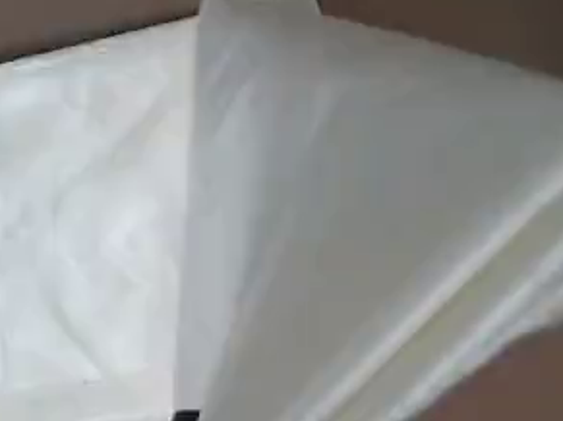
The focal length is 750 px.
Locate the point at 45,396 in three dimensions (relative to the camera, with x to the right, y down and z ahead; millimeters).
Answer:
(-151, 119, 479)

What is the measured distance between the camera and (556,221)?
137 millimetres

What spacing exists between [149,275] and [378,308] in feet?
1.023

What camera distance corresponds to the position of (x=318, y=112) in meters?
0.212

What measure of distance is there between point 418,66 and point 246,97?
8.2 cm

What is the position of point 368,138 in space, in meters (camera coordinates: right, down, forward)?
(0.022, -0.019, 0.191)

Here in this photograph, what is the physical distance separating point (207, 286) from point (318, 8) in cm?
22.0

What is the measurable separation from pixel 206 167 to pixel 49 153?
18.1cm

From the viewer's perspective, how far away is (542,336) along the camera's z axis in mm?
455

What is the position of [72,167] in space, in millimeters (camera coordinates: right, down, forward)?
(-121, -25, 430)

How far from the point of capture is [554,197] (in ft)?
0.450

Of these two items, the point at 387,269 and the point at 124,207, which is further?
the point at 124,207

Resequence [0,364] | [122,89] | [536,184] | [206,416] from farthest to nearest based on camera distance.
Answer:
[0,364] > [122,89] > [206,416] > [536,184]

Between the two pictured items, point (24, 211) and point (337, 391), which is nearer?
point (337, 391)

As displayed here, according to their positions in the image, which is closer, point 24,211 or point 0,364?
point 24,211

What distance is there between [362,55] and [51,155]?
10.35 inches

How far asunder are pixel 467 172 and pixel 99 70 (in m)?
0.300

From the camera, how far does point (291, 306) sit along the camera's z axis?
0.577 feet

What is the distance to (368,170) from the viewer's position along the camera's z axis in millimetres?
183

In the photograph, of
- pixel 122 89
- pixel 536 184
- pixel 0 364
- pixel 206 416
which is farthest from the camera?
pixel 0 364

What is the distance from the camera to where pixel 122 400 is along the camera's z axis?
0.477 metres

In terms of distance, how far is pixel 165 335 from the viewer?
0.460 meters

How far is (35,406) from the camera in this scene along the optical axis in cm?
48.2
